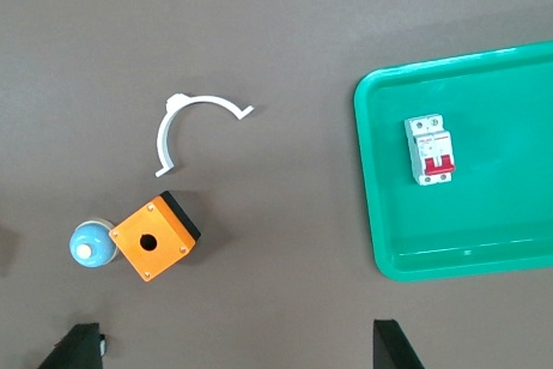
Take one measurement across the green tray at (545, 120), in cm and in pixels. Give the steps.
Actual size ≈ 26.3 cm
Edge pixels: (498, 50), (523, 269)
Size in pixels = √((523 - 498)² + (269 - 50)²) = 220 px
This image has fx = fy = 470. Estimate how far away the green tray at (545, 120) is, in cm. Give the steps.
Depth = focal length · actual size / size in pixels = 470 · 26.3 / 220 = 56.2 cm
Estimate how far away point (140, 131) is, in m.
0.60
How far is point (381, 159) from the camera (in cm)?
57.3
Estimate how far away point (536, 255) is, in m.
0.55
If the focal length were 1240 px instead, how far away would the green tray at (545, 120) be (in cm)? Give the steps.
Depth = focal length · actual size / size in pixels = 1240 · 26.3 / 220 = 148.2 cm
